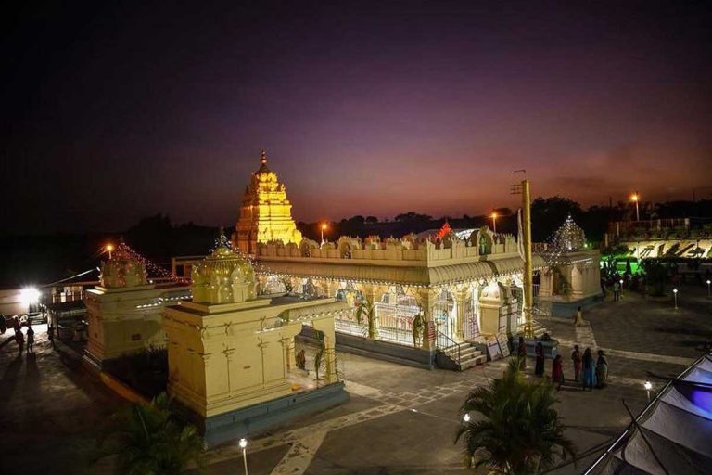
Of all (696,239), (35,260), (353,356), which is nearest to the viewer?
(353,356)

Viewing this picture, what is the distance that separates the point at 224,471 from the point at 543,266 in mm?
18117

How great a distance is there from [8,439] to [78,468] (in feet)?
10.6

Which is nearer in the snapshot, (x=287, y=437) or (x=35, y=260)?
(x=287, y=437)

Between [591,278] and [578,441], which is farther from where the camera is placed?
[591,278]

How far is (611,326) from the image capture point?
23.2 m

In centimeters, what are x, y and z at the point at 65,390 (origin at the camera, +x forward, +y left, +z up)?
(1667, 987, -518)

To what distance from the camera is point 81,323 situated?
24375 mm

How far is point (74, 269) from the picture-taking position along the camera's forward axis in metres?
43.9

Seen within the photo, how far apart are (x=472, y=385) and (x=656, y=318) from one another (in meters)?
14.3

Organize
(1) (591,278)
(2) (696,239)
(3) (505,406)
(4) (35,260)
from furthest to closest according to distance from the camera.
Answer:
1. (4) (35,260)
2. (2) (696,239)
3. (1) (591,278)
4. (3) (505,406)

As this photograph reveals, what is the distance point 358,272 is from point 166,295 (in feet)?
25.9

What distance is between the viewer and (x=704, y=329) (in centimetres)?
2159

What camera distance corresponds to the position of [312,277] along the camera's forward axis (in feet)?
74.0

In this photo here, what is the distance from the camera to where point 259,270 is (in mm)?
26688

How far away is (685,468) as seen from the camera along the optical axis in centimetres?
609

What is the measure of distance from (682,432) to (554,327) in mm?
17801

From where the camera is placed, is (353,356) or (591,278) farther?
(591,278)

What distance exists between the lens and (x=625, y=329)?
22312 millimetres

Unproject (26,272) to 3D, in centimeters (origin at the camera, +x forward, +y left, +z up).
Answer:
(4884, 3280, -346)

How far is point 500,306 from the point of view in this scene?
20.2 meters

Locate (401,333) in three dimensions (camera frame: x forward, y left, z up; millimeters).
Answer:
(20547, -1921, -4018)

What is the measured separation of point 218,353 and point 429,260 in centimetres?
878
